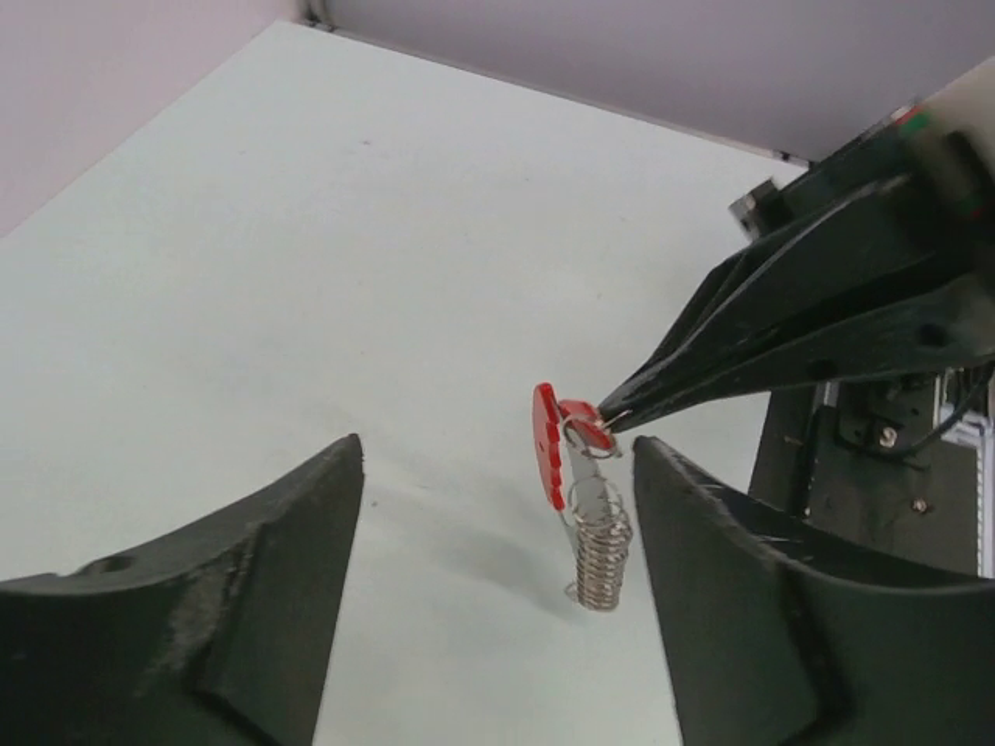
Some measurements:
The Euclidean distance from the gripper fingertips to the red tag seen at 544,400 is 11.1 cm.
